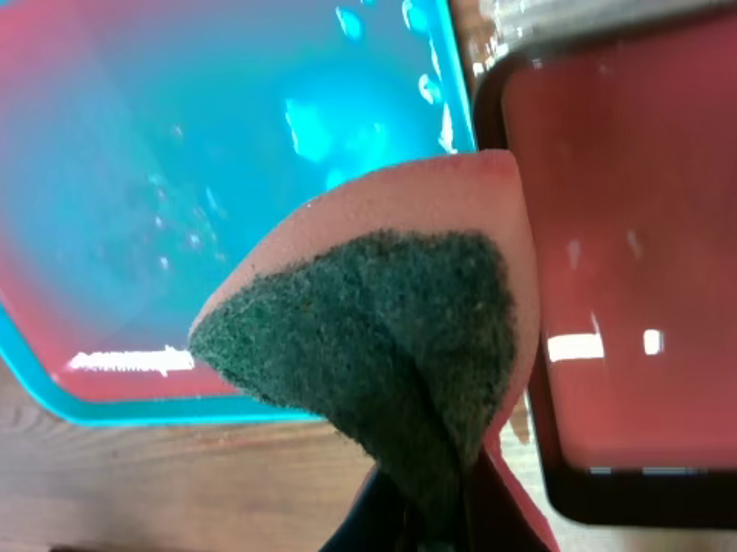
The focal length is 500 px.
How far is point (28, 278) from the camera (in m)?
0.37
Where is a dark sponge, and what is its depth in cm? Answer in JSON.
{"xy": [363, 338], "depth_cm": 7.2}
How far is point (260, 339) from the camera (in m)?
0.08
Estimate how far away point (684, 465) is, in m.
0.30
